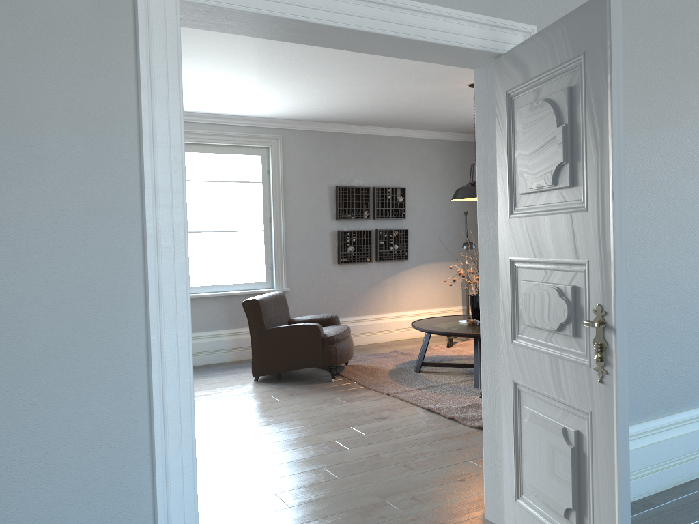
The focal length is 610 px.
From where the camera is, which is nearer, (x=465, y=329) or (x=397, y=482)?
(x=397, y=482)

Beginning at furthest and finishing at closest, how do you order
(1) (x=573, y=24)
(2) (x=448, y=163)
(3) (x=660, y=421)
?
(2) (x=448, y=163) > (3) (x=660, y=421) > (1) (x=573, y=24)

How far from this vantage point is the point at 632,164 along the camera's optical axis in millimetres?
2971

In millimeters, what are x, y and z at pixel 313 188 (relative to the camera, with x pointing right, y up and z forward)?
(-432, 837, 7294)

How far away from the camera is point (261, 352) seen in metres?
5.68

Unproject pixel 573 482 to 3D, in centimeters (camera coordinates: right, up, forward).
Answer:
(79, -79, 214)

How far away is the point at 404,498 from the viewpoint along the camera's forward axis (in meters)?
3.05

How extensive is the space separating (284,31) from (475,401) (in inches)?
136

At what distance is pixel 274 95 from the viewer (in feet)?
19.2

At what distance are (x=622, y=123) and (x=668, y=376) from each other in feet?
5.95

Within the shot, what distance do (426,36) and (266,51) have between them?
96.9 inches

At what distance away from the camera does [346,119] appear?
7136mm

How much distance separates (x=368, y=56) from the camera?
4712 millimetres

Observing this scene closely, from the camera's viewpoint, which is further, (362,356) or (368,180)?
(368,180)

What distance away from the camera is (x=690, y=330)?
3.22m

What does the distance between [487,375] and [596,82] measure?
1.37 metres

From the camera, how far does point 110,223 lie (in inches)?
71.0

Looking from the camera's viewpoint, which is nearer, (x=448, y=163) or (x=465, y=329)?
(x=465, y=329)

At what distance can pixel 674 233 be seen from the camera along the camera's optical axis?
3.14m

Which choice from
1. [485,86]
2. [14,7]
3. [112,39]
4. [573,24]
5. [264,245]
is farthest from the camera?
[264,245]

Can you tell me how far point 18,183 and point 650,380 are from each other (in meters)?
2.92

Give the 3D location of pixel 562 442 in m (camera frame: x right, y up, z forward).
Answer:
(0.77, -0.67, 2.19)

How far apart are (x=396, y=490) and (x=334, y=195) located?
4.75 meters
